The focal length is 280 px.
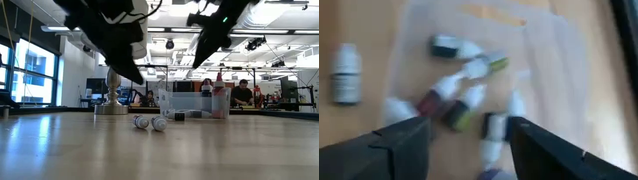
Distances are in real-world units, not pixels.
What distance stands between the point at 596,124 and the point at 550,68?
0.08 m

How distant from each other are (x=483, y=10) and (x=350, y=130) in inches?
6.48

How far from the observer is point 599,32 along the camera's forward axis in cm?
35.0

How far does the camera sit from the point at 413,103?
0.763 feet

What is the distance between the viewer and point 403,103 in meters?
0.22

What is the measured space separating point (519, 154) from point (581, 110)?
237 mm

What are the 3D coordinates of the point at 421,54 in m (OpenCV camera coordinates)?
(-0.050, -0.031, 0.242)

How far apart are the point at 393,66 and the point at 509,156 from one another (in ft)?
0.43

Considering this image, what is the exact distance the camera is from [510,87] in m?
0.28

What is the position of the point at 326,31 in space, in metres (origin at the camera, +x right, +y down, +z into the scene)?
(-0.118, -0.046, 0.209)

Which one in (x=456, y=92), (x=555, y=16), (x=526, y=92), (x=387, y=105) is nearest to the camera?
(x=387, y=105)

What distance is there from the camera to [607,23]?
14.18 inches

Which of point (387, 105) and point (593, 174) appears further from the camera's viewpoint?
point (387, 105)

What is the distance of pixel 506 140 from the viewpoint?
26.5cm

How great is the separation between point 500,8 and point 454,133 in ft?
0.44

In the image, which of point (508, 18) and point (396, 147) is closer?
point (396, 147)

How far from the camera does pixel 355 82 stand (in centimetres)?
19.7

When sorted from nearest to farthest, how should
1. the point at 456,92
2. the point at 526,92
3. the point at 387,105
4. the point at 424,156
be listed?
the point at 424,156, the point at 387,105, the point at 456,92, the point at 526,92

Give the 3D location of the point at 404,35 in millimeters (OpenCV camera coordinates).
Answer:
(-64, -47, 238)

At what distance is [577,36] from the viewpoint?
13.09 inches

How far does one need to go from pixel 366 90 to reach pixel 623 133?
0.925 ft

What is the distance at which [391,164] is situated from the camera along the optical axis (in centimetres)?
6.8

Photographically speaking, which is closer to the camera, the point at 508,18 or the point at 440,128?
the point at 440,128
